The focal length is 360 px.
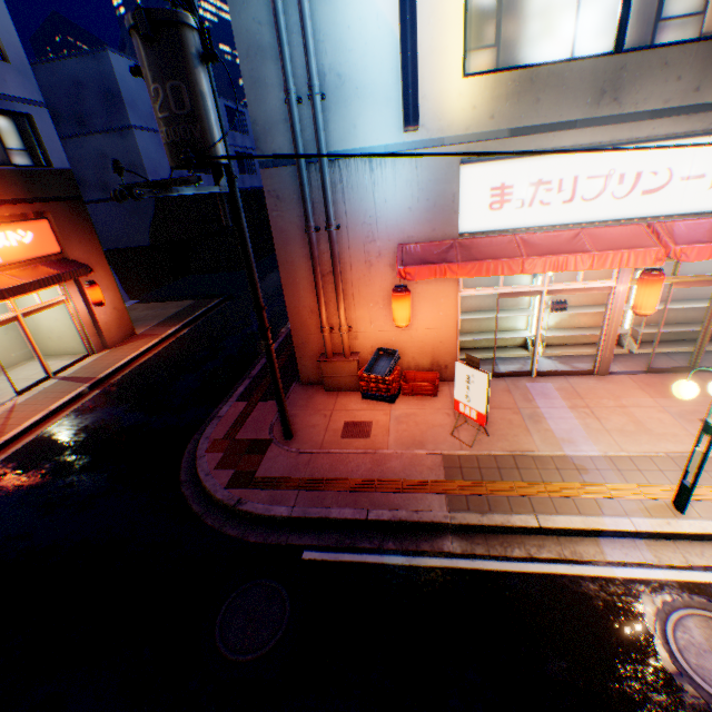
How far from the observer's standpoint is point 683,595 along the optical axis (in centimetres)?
473

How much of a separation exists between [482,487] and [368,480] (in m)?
2.08

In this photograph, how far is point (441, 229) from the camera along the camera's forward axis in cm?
813

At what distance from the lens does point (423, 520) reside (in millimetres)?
5941

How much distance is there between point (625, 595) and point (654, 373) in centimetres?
654

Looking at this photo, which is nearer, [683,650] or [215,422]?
[683,650]

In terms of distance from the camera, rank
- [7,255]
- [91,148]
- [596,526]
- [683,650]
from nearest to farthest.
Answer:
[683,650], [596,526], [7,255], [91,148]

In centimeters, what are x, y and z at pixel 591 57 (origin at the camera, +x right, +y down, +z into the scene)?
(440, -558, 665)

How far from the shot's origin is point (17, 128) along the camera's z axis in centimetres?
1216

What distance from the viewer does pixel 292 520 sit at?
20.8ft

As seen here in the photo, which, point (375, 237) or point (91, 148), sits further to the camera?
point (91, 148)

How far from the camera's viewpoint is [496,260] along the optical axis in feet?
24.2

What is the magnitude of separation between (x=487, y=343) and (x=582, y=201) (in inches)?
181

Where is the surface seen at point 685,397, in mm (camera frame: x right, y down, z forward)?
(4680, 592, 5051)

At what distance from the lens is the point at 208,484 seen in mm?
7203

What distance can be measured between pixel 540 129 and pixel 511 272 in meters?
2.81

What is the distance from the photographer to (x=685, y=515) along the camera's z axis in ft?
18.1

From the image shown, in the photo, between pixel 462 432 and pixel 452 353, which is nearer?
pixel 462 432

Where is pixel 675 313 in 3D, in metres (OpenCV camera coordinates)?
(9.04, -1.21, 10.06)

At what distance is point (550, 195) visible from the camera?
776 cm

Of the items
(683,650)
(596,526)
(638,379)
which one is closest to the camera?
(683,650)

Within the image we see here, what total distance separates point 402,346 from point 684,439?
6.10 m

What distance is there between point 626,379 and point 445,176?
6795 millimetres
